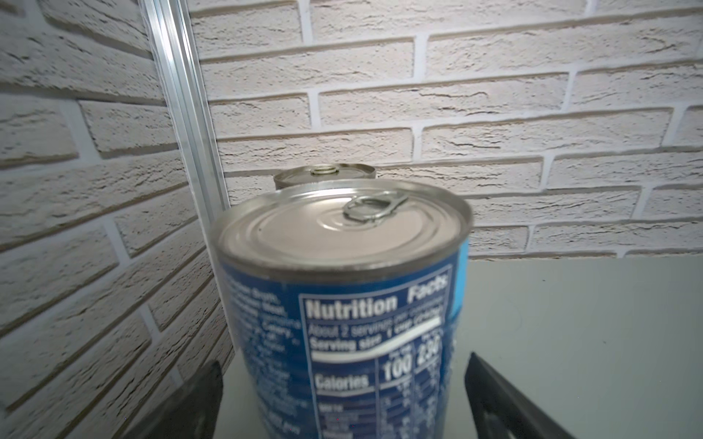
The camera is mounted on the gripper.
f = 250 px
**Relative to the camera, is point (149, 260) farther off than point (400, 106)?**
No.

**Of point (252, 166) and point (405, 88), which one is farther from the camera?**
Point (252, 166).

**Depth to point (465, 332), please. Report lengths in mm.**
183 millimetres.

